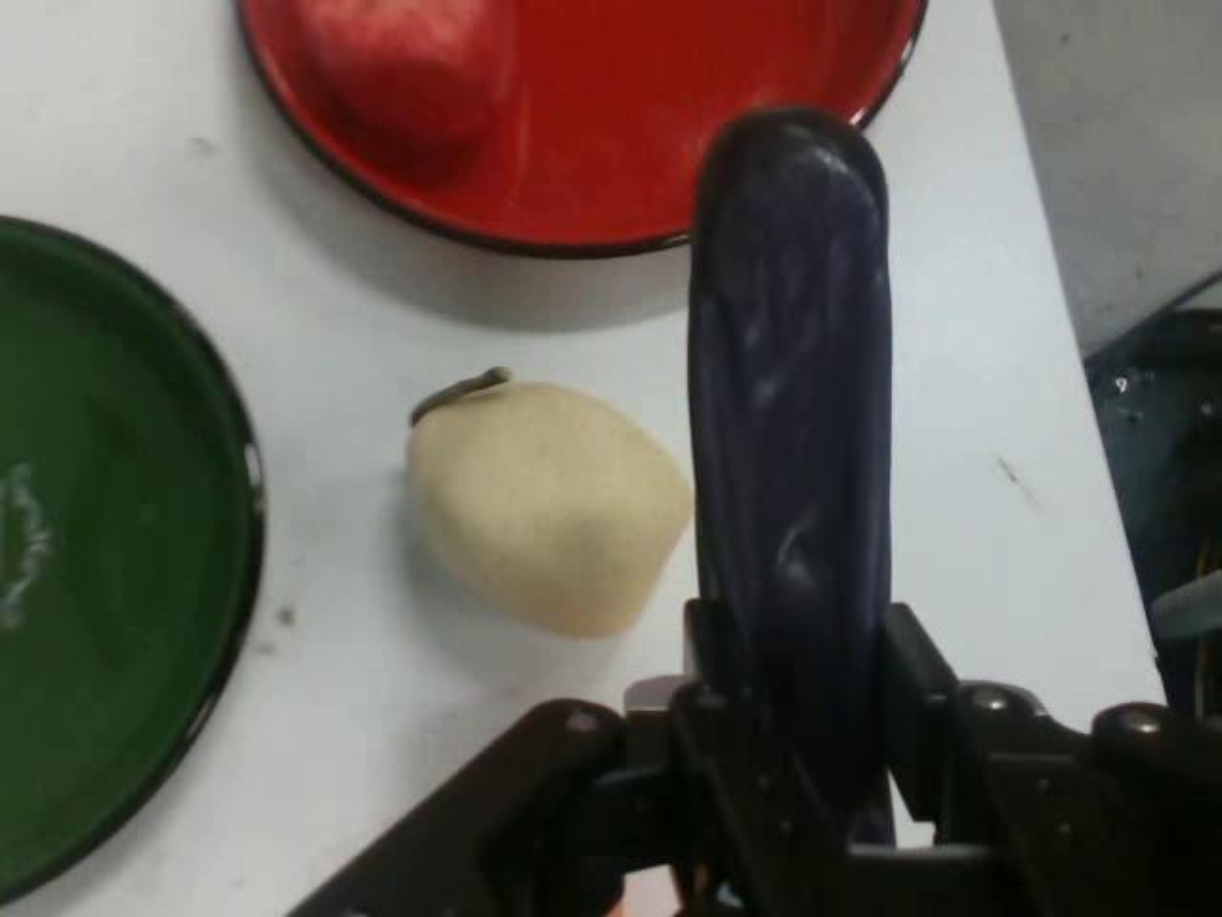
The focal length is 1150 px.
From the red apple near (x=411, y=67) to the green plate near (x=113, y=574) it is 0.19 meters.
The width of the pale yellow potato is 0.09 meters.
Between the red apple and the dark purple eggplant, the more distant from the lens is the red apple.
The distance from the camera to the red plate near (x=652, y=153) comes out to 0.41 meters.
